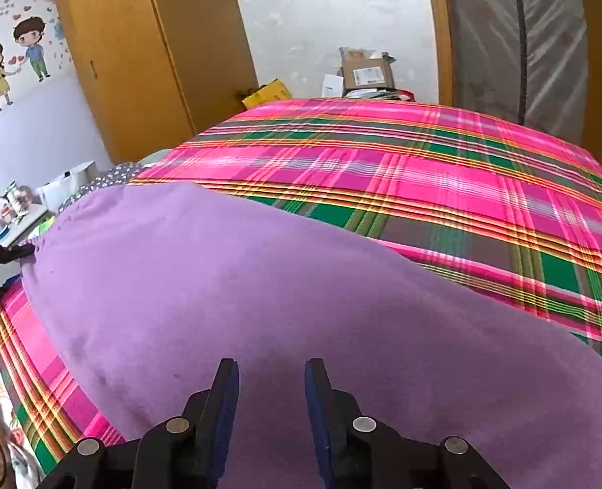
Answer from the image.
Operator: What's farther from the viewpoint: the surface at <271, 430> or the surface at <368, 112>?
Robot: The surface at <368, 112>
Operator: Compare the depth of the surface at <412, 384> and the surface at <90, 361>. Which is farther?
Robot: The surface at <90, 361>
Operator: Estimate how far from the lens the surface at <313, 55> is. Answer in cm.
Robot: 129.1 centimeters
